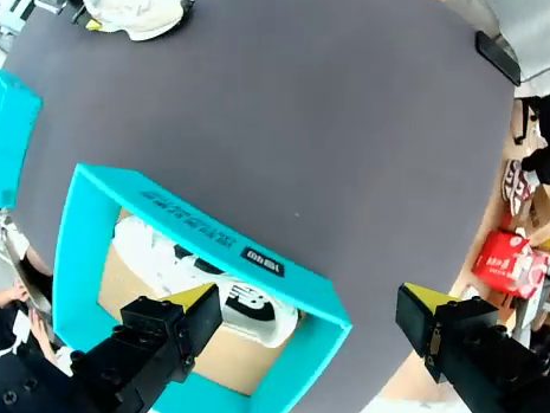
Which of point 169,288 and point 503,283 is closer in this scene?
point 169,288

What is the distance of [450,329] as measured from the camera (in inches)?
2.25

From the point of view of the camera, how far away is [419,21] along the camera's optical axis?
336mm

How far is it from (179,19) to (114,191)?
30.8cm

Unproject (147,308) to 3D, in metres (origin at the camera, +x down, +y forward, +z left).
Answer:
(0.037, 0.078, 0.048)

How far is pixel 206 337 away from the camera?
9.7cm

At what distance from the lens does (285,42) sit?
1.159ft

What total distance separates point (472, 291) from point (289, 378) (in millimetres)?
1415

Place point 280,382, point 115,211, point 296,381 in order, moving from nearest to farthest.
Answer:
point 296,381 → point 280,382 → point 115,211

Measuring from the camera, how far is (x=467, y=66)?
33.7cm

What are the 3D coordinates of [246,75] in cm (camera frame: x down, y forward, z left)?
(-20.7, 35.9, 5.1)

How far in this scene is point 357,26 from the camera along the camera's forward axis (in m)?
0.34

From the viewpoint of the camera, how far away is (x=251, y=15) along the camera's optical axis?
35.2cm

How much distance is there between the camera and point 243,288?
1.079 feet

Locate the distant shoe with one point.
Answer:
(136, 5)

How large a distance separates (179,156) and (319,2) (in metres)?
0.37

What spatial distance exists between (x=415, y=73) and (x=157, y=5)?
1.553 feet

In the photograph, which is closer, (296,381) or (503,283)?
(296,381)
